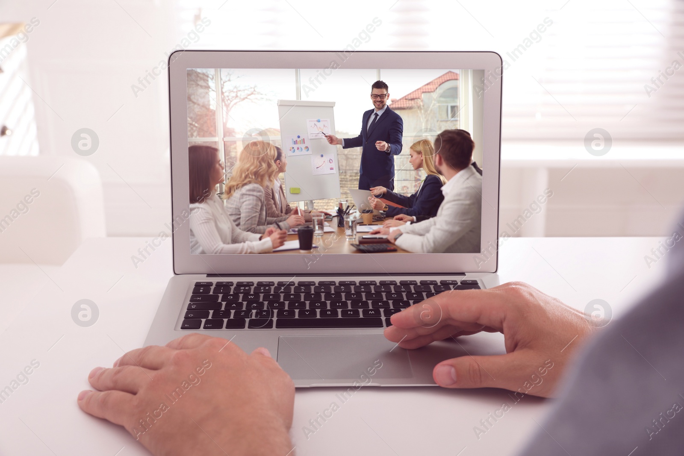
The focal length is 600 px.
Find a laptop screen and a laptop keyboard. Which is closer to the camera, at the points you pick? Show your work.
Laptop screen: pixel (336, 158), depth ~ 61.1 cm
Laptop keyboard: pixel (308, 304), depth ~ 55.0 cm
Compare the depths: 55.0 < 61.1
Closer to the camera: laptop keyboard
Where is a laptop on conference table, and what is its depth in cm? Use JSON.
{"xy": [325, 281], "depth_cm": 59.4}
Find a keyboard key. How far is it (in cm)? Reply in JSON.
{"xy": [329, 322], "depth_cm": 52.3}
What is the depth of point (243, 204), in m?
0.608
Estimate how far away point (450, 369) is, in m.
0.436
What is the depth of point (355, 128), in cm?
60.6
